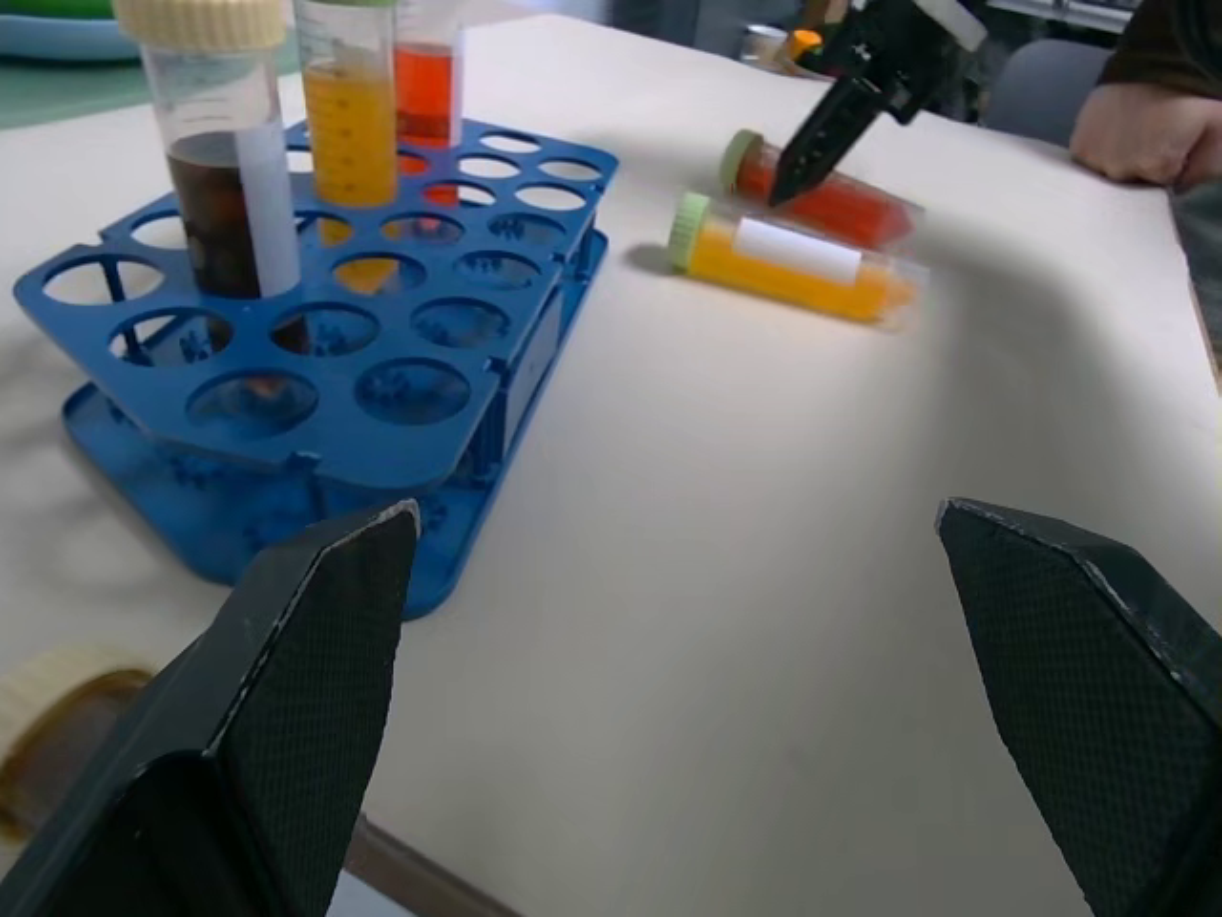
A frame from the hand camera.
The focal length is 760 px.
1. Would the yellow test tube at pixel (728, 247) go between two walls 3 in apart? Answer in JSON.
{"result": true}
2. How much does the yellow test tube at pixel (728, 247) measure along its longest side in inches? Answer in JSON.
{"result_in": 4.4}
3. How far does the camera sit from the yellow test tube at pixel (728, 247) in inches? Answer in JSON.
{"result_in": 13.7}
